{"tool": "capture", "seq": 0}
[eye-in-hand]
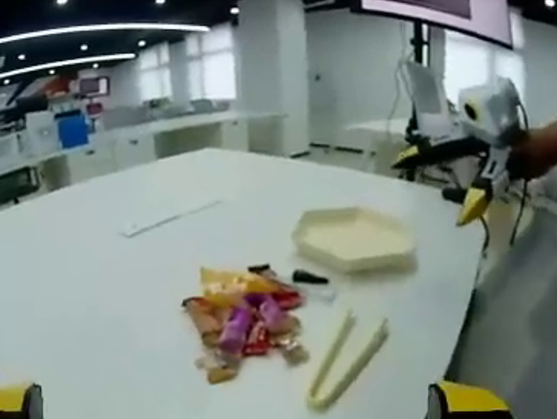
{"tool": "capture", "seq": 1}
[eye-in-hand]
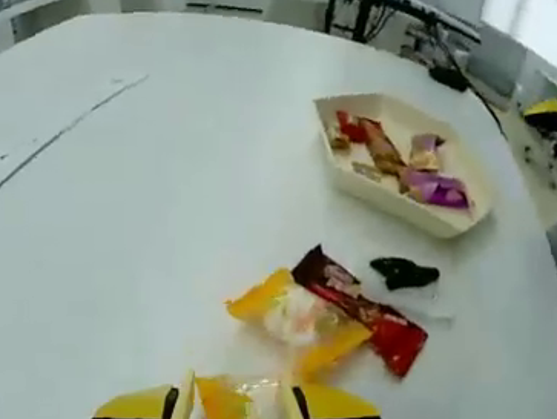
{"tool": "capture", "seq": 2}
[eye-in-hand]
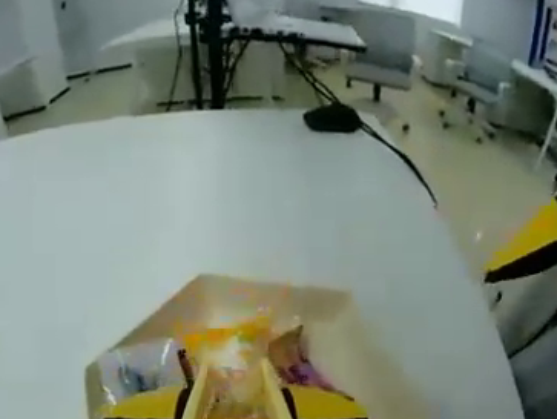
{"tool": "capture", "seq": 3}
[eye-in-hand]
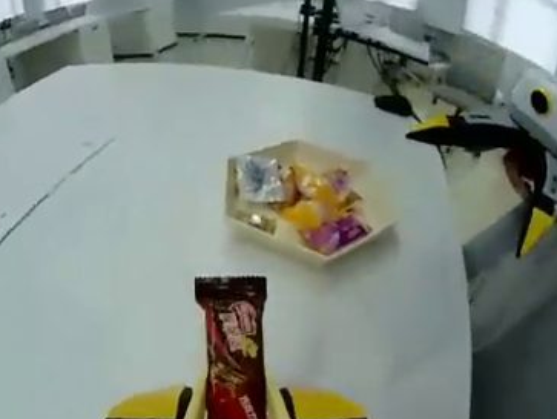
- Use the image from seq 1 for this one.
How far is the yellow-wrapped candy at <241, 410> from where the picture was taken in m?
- 0.12 meters
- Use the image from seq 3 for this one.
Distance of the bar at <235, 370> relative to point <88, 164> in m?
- 0.45 meters
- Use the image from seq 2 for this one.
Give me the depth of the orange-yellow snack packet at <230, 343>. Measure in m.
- 0.13 meters
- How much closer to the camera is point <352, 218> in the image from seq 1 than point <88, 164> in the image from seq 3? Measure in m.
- 0.19 meters
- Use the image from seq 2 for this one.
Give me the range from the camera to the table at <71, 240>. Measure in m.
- 0.30 meters
